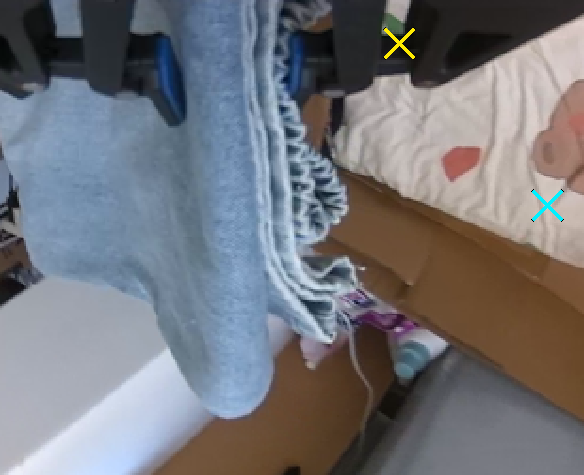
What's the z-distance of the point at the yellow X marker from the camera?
about 9.5 cm
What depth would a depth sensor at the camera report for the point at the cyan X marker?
about 59.0 cm
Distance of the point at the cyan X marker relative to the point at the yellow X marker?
about 62.5 cm
